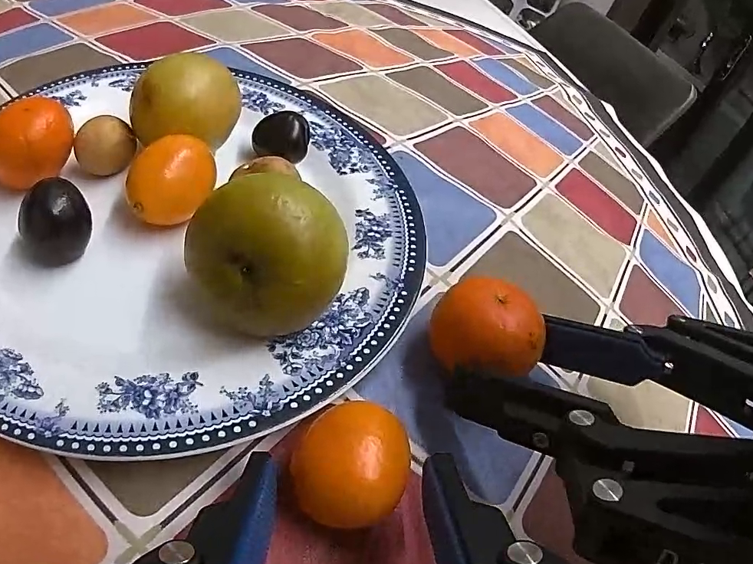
**Question:** Camera distance of the small orange @ (348,467) in centimeters? Digits only.
**Answer:** 10.9

**Question:** width of the small orange @ (348,467) in centimeters? Digits only.
**Answer:** 2.9

**Question:** If you stretched a string from the small orange @ (348,467) straight to the large orange @ (29,138), how long would it be in centimeters? Digits only.
**Answer:** 16.4

